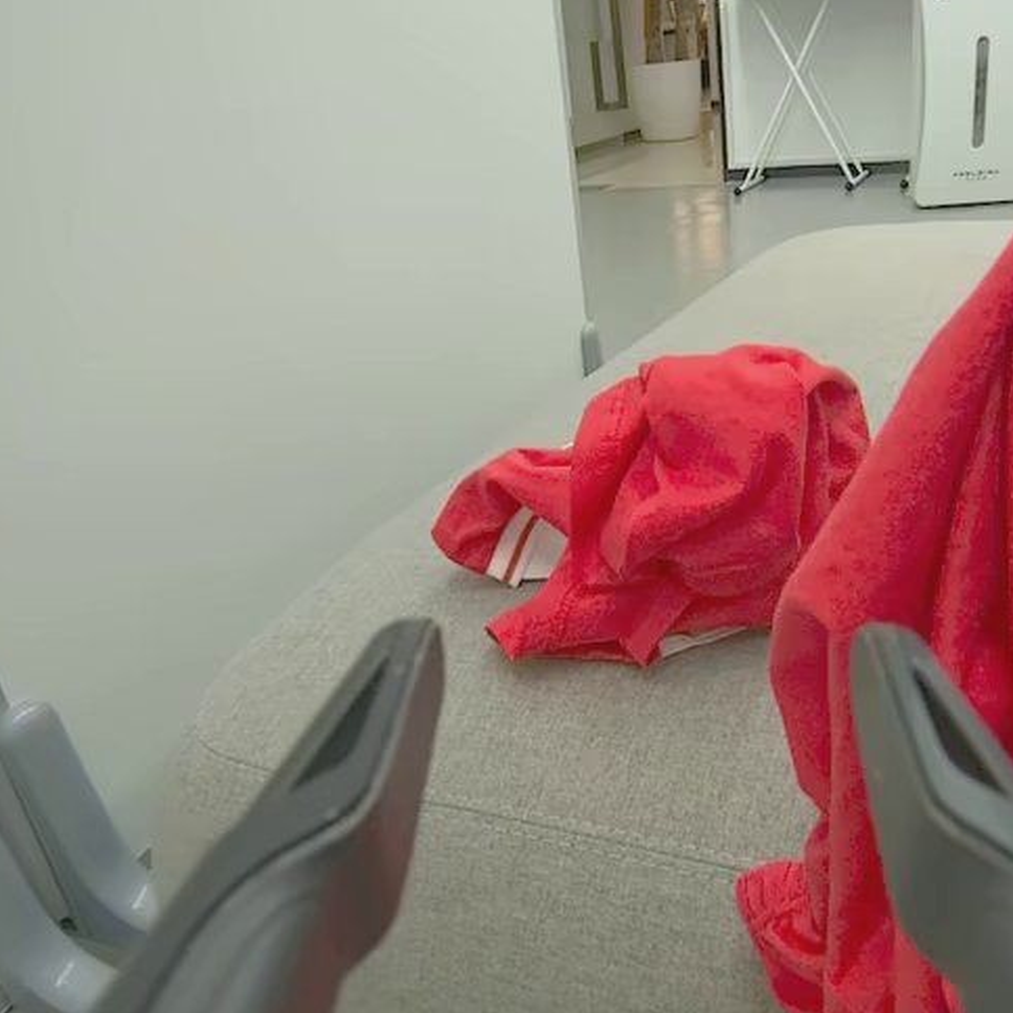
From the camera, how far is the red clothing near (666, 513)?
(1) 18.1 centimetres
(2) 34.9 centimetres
2
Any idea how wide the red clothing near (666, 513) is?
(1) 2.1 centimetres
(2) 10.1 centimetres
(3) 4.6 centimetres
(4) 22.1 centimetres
2
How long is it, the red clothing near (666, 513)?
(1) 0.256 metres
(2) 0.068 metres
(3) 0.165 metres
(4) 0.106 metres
3
